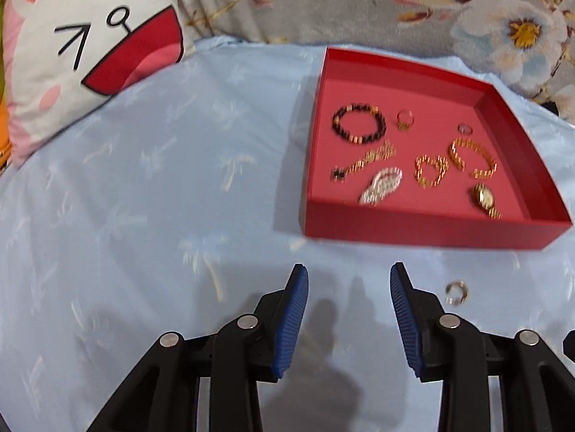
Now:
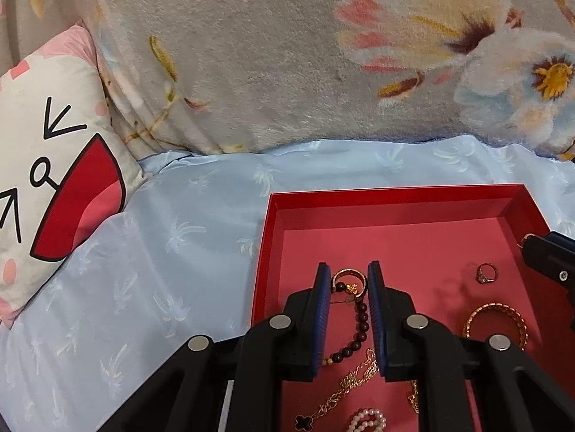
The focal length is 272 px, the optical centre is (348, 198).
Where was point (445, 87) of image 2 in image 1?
[445, 23]
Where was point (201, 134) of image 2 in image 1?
[254, 26]
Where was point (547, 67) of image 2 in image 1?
[519, 24]
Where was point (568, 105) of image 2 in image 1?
[536, 56]
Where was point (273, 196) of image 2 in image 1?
[327, 51]
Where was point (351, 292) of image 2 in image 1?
[374, 111]
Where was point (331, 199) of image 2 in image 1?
[366, 58]
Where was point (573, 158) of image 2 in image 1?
[540, 104]
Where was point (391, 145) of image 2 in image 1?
[401, 56]
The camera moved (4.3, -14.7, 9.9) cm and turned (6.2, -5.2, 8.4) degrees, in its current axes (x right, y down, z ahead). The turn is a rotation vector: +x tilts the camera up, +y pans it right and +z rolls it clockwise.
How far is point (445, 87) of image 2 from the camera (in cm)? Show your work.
Match in image 1: (445, 23)
Lens distortion: too large to triangulate
Estimated depth ≈ 28.1 cm
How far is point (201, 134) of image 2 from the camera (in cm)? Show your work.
Match in image 1: (254, 26)
Lens distortion: too large to triangulate
Estimated depth ≈ 34.1 cm
